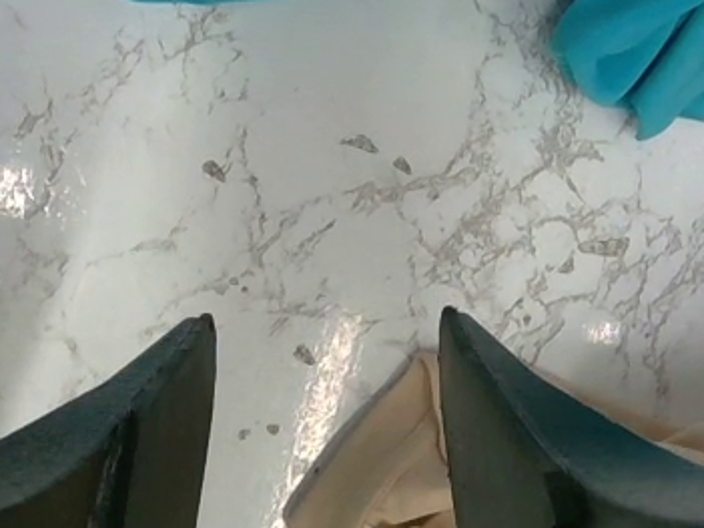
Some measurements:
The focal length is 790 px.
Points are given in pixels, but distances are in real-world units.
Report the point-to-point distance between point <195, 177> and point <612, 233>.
7.6 in
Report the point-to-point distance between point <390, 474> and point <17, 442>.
9.6 in
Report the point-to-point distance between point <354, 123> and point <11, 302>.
6.0 in
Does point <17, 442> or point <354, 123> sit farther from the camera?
point <354, 123>
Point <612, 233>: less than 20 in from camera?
yes
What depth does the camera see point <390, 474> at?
12.5 in
